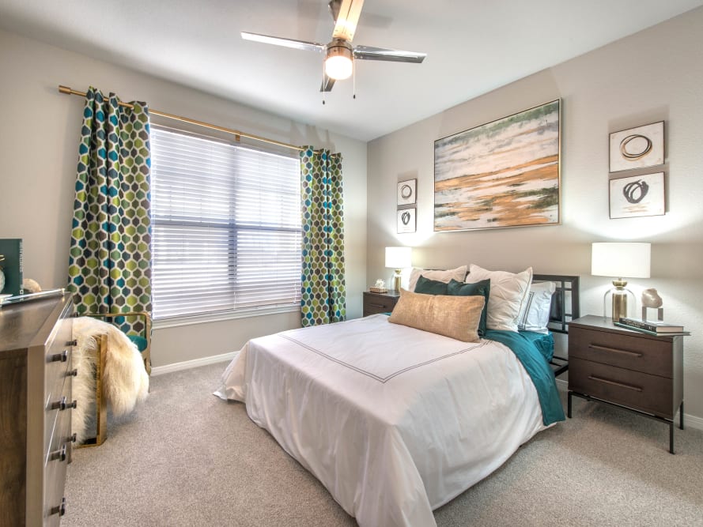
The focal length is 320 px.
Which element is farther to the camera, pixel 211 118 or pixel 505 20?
pixel 211 118

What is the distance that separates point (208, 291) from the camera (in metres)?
3.43

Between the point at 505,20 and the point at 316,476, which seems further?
the point at 505,20

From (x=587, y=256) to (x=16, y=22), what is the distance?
4761mm

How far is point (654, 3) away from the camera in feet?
6.81

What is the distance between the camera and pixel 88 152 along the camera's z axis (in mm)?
2667

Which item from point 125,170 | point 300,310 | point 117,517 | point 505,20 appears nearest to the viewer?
point 117,517

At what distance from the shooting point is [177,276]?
10.6 ft

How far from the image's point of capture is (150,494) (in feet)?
5.30

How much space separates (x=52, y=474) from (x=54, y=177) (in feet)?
8.58

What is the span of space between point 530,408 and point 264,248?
10.1 feet

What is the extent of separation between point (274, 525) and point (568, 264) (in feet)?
9.34

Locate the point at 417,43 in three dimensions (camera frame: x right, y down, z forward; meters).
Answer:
(0.53, -1.75, 2.50)

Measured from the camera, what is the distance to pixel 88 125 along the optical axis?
2645mm

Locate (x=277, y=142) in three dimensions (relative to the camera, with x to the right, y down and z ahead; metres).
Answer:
(-0.89, -1.45, 3.80)

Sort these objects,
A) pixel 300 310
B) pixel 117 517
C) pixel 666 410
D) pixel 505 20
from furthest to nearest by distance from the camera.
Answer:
pixel 300 310, pixel 505 20, pixel 666 410, pixel 117 517

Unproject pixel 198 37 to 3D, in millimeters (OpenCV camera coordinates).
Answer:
(-1185, -1760, 2476)

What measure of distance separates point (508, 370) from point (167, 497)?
2009mm

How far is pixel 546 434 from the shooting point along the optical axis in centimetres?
210

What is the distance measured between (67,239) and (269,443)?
2412 mm

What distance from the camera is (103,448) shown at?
1986 millimetres

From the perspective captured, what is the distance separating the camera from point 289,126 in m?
3.96
